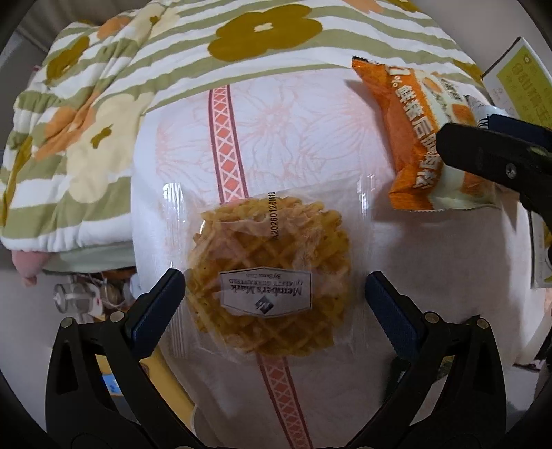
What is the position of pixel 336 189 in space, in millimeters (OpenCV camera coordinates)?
(36, -14, 126)

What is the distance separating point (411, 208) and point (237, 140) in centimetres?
11.1

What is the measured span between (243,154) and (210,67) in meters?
0.355

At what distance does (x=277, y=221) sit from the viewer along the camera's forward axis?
9.6cm

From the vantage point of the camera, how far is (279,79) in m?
0.145

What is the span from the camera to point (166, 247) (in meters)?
0.117

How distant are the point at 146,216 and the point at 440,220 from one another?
0.204m

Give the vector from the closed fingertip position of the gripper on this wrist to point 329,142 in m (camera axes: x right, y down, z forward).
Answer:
(0.035, -0.080, 0.001)

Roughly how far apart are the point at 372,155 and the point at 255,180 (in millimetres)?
80

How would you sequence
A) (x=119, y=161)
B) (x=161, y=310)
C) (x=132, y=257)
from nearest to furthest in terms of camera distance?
(x=161, y=310) → (x=119, y=161) → (x=132, y=257)

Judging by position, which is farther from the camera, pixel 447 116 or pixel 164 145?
pixel 164 145

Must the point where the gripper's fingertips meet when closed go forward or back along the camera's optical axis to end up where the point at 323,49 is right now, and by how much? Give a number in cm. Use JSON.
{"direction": "forward", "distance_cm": 19.3}

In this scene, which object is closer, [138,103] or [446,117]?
[446,117]

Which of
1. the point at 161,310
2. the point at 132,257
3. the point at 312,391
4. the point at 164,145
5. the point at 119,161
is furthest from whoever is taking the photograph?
the point at 132,257

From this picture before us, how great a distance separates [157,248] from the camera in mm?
115

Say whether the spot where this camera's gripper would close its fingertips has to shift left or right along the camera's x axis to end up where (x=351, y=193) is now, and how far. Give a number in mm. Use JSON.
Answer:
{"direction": "right", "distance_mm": 46}

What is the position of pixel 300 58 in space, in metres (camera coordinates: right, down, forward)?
(0.044, -0.289, 0.322)

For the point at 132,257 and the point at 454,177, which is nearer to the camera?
the point at 454,177

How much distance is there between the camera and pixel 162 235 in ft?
0.387

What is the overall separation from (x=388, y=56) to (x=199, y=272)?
541 mm

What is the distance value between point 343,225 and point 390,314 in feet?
0.191

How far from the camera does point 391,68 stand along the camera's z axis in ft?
0.323

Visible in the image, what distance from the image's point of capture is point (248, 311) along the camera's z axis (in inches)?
3.46

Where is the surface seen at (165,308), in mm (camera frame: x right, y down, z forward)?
(-51, 44, 80)

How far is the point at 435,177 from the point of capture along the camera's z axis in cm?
8.3

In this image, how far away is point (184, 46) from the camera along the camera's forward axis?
385mm

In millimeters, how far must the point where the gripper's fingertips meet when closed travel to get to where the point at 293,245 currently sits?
42
